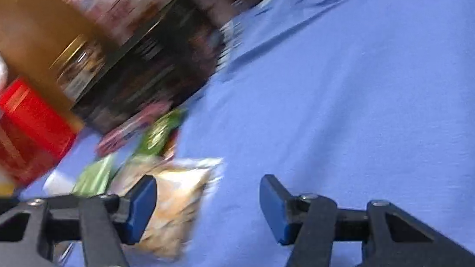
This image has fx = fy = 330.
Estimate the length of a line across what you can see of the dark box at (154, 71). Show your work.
Physical size ≈ 21.5 cm
Edges: (94, 128), (209, 20)
Size in pixels = √((209 - 94)² + (128 - 20)²) = 158 px
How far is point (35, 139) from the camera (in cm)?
61.4
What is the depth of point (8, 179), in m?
0.725
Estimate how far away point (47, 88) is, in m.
0.693
